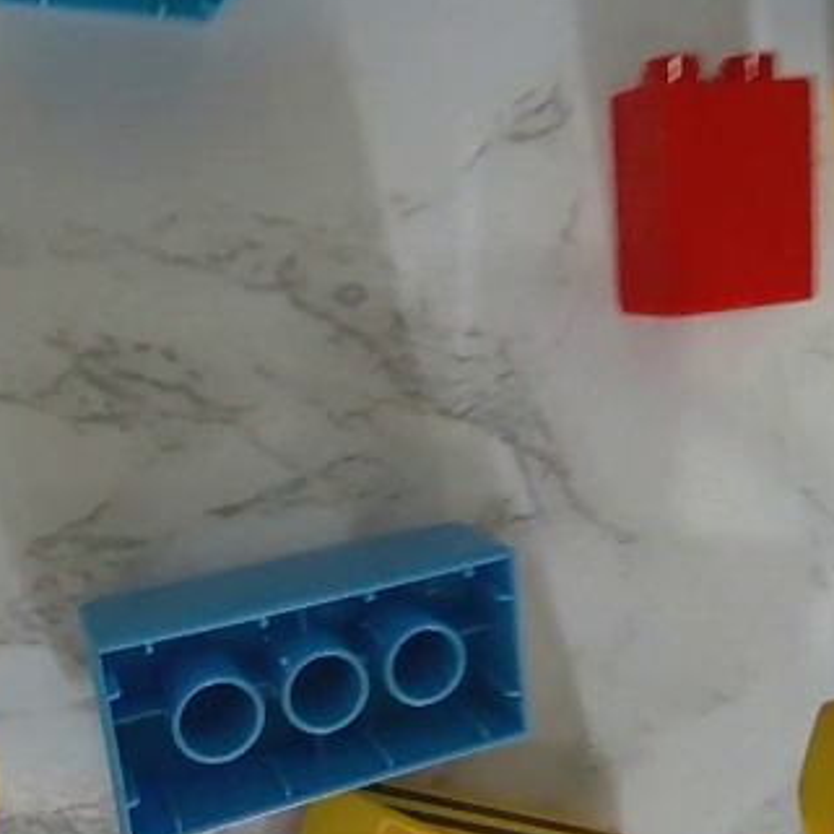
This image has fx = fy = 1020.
Suppose a light puff of air blows the blue lego at (294,682) slightly toward the camera's right. Do the blue lego at (294,682) and the red lego at (715,203) end up further apart or closer together?
closer together

If the blue lego at (294,682) were packed so it is in the same image column as the red lego at (715,203), would that mean pushing it right?
yes

Cropping slivers off the image's upper edge, which object is lost sooner, the blue lego at (294,682) or the red lego at (715,203)?
the red lego

If you convert top-origin pixel y to y-up coordinates using y' = height - y, which has the smaller y', the red lego at (715,203) or the blue lego at (294,682)?
the blue lego

